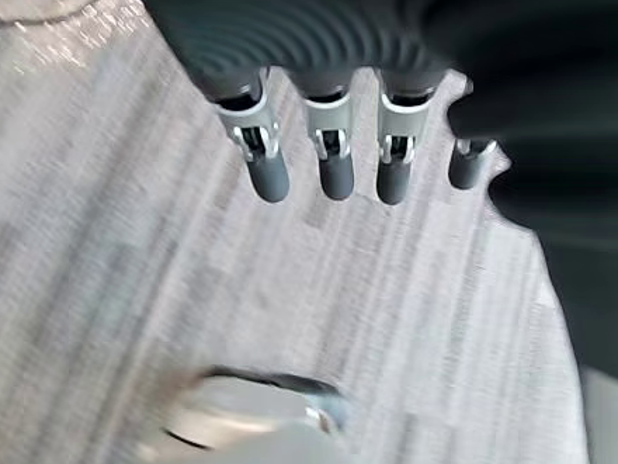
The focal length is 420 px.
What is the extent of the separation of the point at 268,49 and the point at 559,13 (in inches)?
1.98

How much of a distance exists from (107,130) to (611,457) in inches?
23.88

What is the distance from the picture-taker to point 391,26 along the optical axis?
0.068 metres

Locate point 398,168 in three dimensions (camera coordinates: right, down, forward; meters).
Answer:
(0.037, -0.026, 0.171)

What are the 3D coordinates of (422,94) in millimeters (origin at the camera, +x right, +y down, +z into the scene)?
(34, -41, 127)

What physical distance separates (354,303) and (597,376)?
0.519 m

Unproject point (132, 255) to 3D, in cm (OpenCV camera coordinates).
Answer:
(-21.2, 2.9, 54.0)

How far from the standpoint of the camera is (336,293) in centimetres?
57.8

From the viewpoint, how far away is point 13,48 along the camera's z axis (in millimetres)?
567

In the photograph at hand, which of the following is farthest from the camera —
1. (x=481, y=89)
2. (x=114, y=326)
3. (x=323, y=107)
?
(x=114, y=326)

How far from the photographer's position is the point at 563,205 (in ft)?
0.188

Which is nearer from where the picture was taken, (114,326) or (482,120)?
(482,120)

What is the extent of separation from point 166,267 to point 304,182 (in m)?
0.212

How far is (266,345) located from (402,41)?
20.13 inches

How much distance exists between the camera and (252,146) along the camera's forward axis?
0.150m

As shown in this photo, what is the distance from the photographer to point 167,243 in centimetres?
55.0

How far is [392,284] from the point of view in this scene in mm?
598

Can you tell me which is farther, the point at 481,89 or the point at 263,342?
the point at 263,342

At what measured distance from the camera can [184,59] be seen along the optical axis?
0.091 m

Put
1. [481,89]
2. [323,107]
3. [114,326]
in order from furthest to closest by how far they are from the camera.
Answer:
[114,326] > [323,107] > [481,89]

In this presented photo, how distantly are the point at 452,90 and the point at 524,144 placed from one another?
2.326ft

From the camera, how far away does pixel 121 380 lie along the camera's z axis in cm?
50.8

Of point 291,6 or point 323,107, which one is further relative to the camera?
point 323,107
